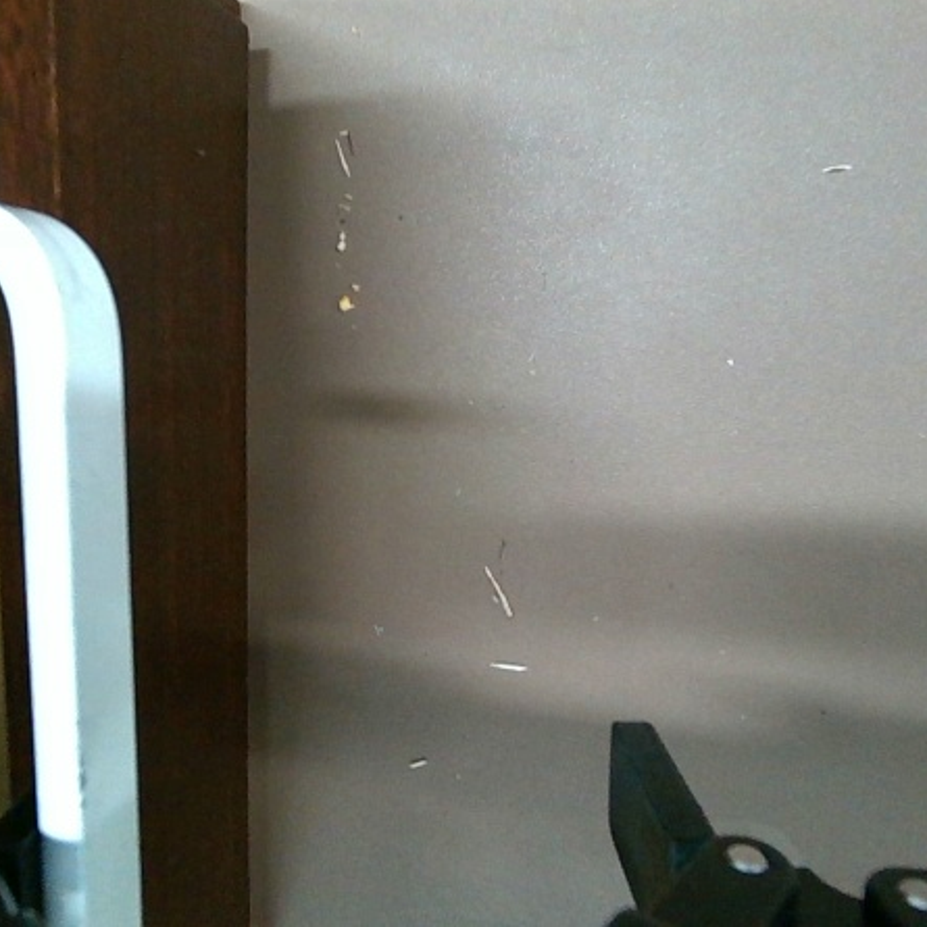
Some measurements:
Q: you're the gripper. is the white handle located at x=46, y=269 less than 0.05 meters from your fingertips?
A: no
